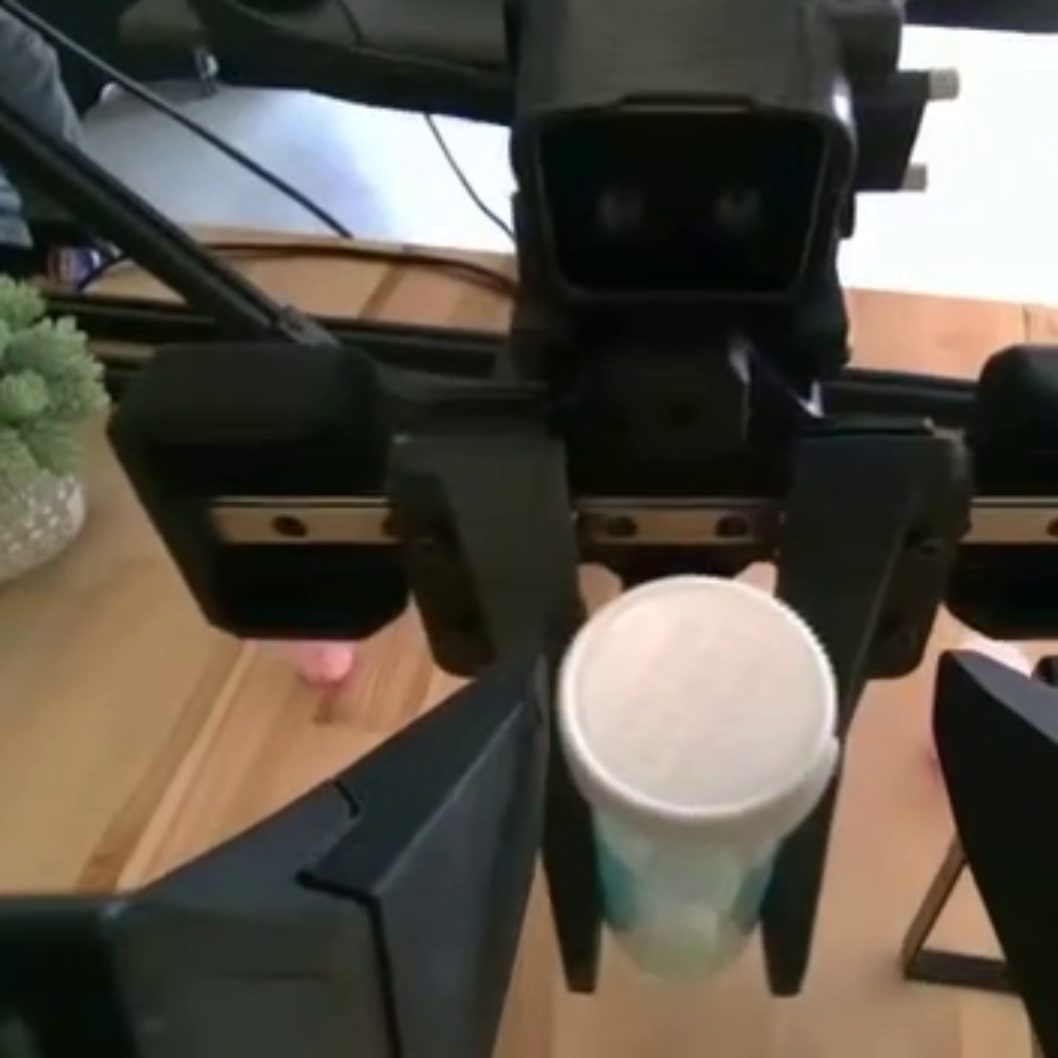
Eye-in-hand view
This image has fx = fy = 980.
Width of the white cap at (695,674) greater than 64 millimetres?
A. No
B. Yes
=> A. No
